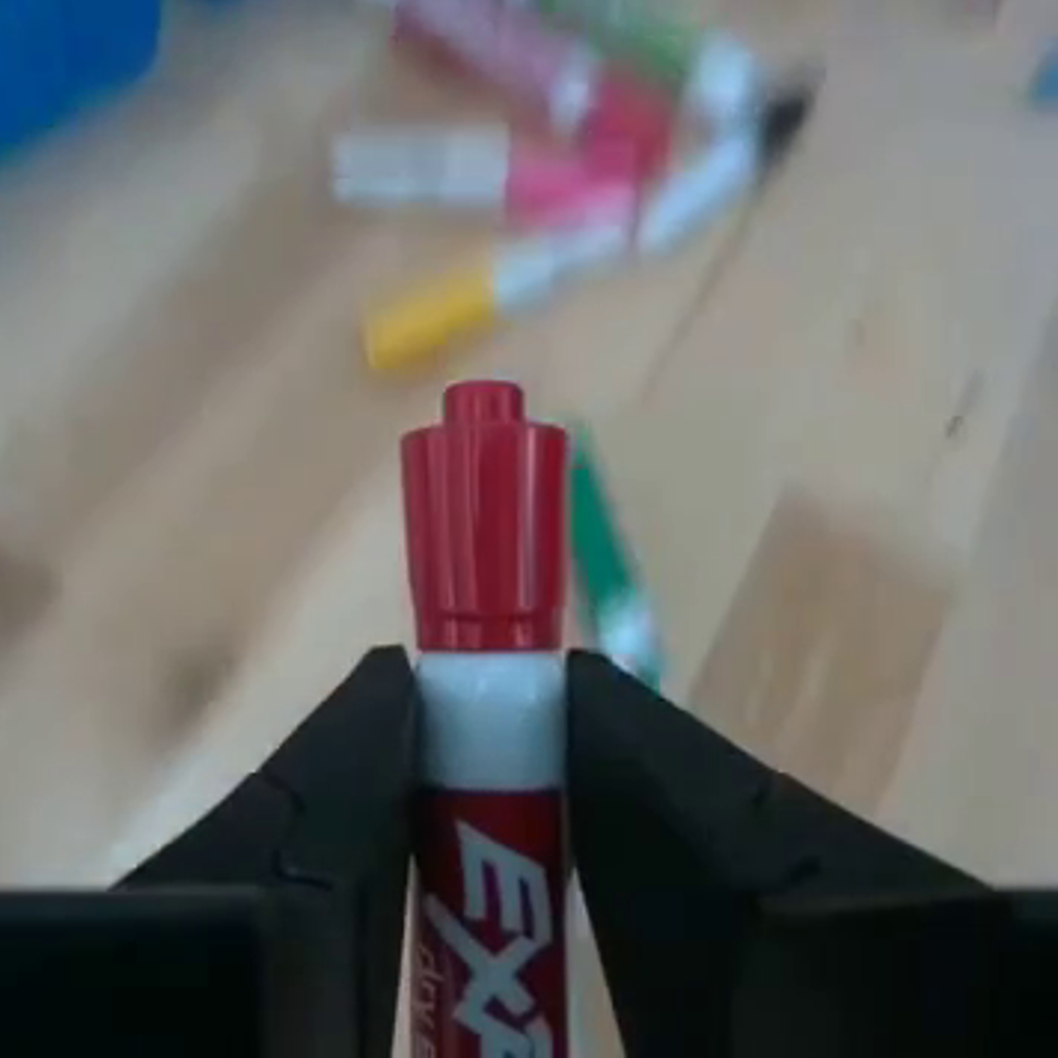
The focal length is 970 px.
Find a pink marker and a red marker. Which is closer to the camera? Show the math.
Pink marker: at (468, 167), depth: about 28.7 cm
Red marker: at (488, 462), depth: about 9.3 cm
Depths: 9.3 < 28.7
Closer: red marker
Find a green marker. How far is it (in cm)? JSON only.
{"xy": [619, 613], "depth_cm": 22.3}
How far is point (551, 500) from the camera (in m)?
0.10
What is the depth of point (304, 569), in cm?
22.7
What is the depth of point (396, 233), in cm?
27.5
